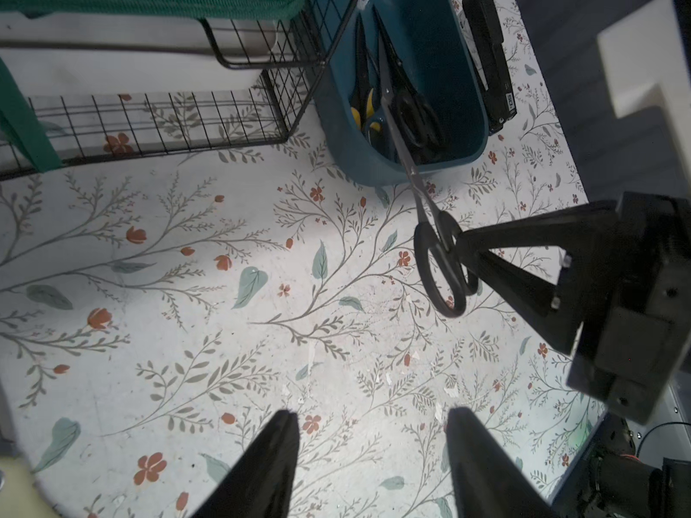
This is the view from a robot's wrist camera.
Relative to the gripper, the organiser located at <236, 106> is on the left.
For the fingers to point right at the dark teal storage box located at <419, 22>, the wrist-cam view says move up.
In the gripper's forward direction, the gap from the tips to the organiser located at <236, 106> measures 21 cm.
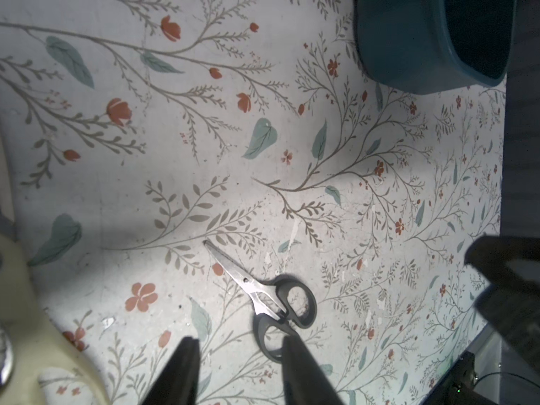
Relative to the gripper, the dark teal storage box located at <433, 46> is on the right.
For the fingers to point right at the dark teal storage box, the wrist-cam view says move up.
In the gripper's forward direction, the gap from the tips to the dark teal storage box measures 13 cm.
